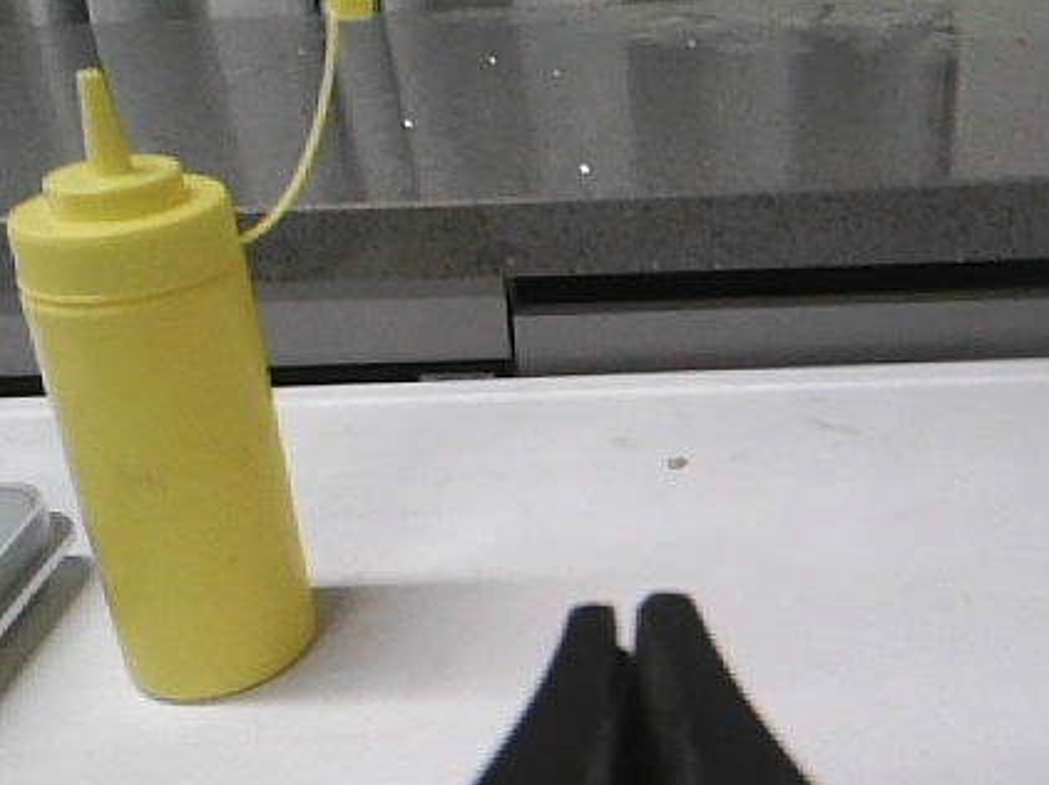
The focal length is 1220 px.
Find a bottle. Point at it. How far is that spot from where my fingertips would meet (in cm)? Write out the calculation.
Where the fingertips would meet: at (660, 694), depth ≈ 11.7 cm
Bottle: at (135, 294), depth ≈ 31.9 cm
Ahead = object depth - fingertip depth = 31.9 - 11.7 = 20.2 cm
Right of the fingertips ≈ -13.1 cm
Down from the fingertips ≈ -4.9 cm
Total distance = √(ahead² + right² + down²) = √(20.2² + (-13.1)² + (-4.9)²) = 24.6 cm
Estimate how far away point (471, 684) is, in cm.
39.9
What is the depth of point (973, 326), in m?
0.604
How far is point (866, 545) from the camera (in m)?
0.462
